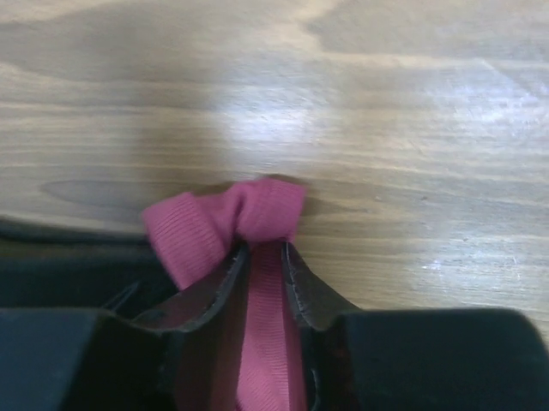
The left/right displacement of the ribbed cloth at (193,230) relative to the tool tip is 1 inch to the left.
